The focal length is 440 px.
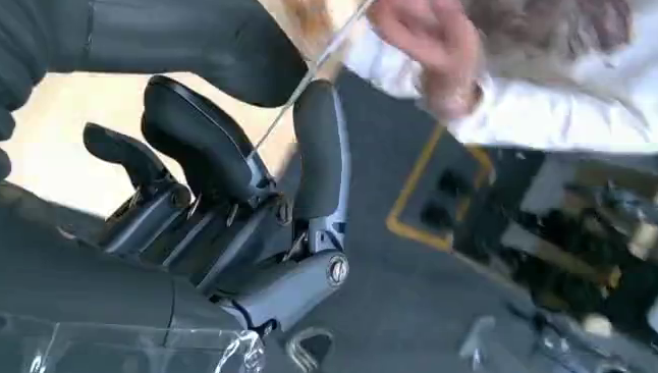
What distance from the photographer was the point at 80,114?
37.2 cm

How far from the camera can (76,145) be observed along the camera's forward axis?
37.9 cm

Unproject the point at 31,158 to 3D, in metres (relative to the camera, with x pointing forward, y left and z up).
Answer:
(0.356, 0.251, 0.023)

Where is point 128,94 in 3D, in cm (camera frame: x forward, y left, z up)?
(39.4, 18.4, 8.5)

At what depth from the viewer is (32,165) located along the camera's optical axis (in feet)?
1.177

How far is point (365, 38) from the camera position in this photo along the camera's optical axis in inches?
22.86

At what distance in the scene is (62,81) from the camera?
0.349 m

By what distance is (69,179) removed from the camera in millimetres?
386

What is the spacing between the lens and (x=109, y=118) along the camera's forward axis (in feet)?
1.282

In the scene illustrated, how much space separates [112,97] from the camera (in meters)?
0.385
